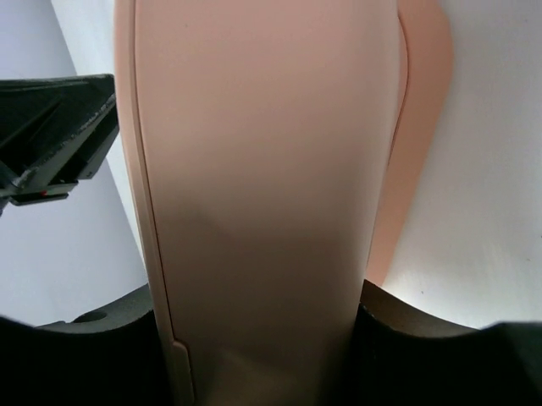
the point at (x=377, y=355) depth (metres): 0.06
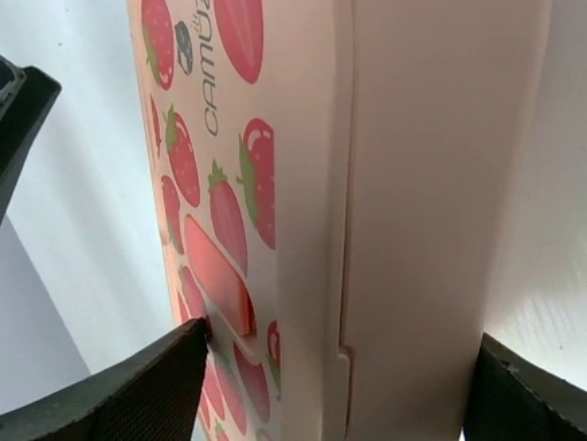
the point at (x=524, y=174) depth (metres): 0.17
